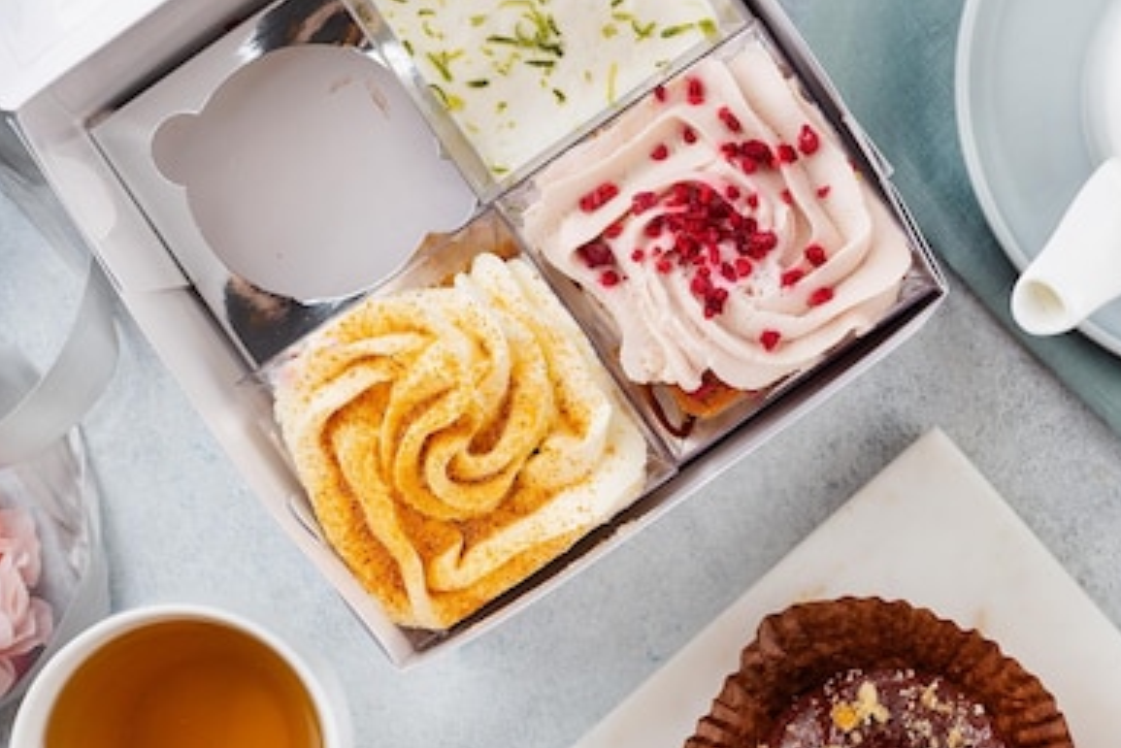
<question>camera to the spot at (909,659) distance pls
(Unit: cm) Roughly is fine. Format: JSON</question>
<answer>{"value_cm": 68}</answer>
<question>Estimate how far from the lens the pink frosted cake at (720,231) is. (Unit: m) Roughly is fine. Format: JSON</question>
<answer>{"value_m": 0.64}</answer>
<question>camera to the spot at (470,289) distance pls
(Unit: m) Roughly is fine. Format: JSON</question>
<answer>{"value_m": 0.65}</answer>
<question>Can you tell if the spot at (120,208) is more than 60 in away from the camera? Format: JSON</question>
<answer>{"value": false}</answer>
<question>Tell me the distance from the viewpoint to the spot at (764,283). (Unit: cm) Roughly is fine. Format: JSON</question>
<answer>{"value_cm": 64}</answer>
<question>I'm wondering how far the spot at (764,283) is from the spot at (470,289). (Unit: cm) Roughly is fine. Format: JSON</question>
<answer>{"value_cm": 7}</answer>
